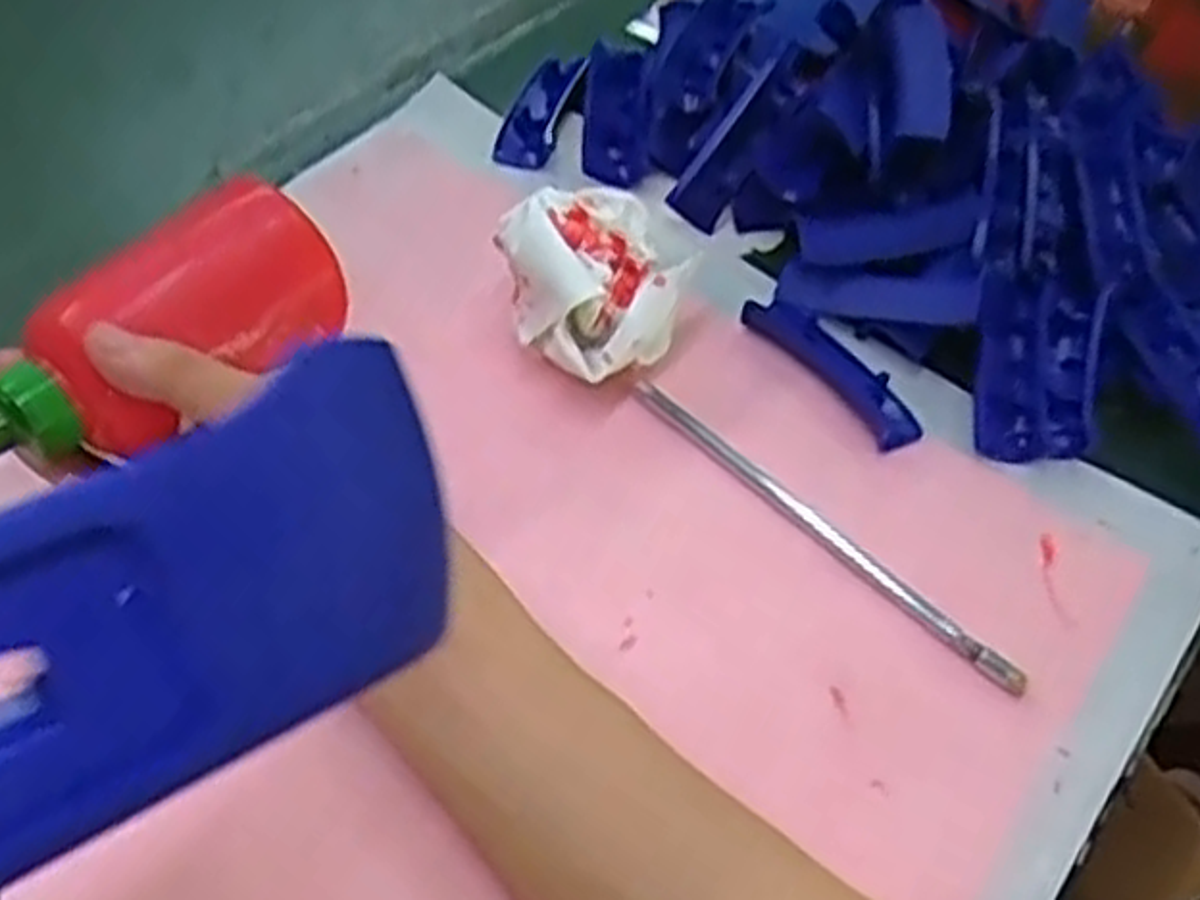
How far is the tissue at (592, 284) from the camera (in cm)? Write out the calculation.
Endpoints: (505, 260), (693, 260)
True size ~ 7.2 cm
Size in pixels = 693 - 505 = 188 px
Focal length ~ 1290 px
Distance = focal length * true size / size in pixels = 1290 * 7.2 / 188 = 49.4 cm
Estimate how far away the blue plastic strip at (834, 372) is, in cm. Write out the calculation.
Endpoints: (752, 300), (909, 445)
True size ~ 8.6 cm
Size in pixels = sqrt((909 - 752)**2 + (445 - 300)**2) = 214 px
Distance = focal length * true size / size in pixels = 1290 * 8.6 / 214 = 51.8 cm
